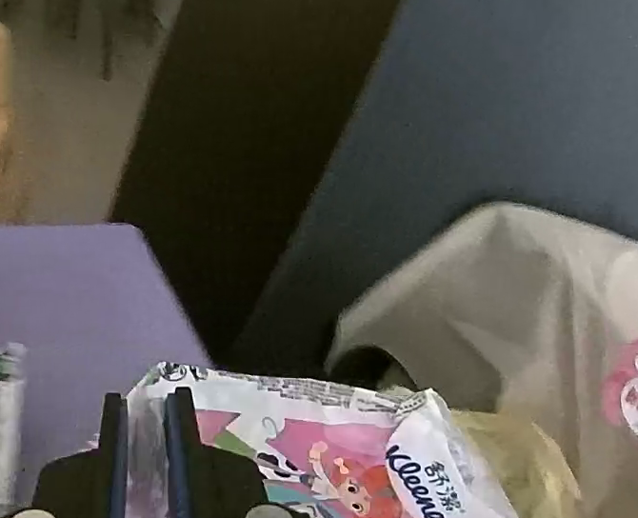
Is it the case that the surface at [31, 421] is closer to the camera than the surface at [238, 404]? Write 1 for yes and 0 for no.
0
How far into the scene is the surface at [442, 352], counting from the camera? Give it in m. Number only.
0.514
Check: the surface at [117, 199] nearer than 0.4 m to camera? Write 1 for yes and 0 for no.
0
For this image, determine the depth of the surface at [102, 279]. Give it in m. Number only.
0.361
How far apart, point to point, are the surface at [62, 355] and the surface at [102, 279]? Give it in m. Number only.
0.075
